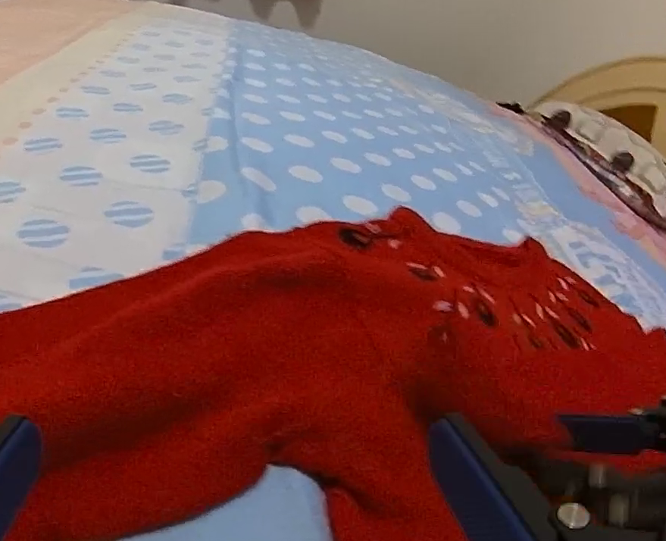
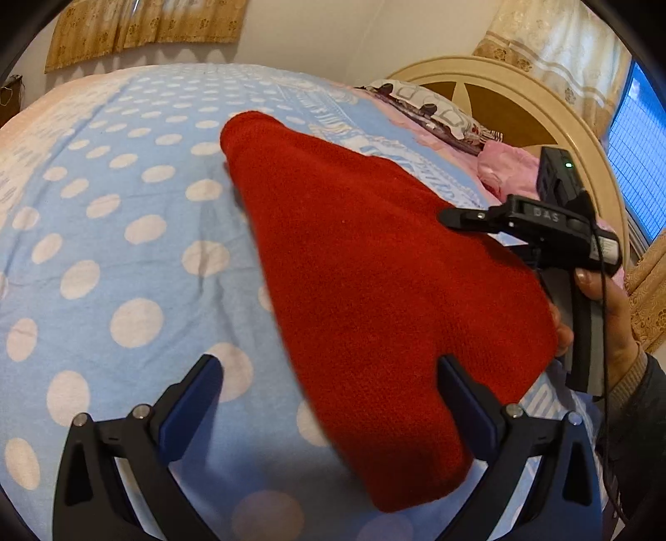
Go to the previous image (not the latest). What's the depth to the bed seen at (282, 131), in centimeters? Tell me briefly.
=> 39.0 cm.
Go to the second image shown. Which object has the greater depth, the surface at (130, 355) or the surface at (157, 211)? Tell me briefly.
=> The surface at (157, 211), I'd say.
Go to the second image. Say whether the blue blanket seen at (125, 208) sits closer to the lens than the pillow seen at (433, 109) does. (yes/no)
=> yes
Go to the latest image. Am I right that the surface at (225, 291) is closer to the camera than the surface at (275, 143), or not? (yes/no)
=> yes
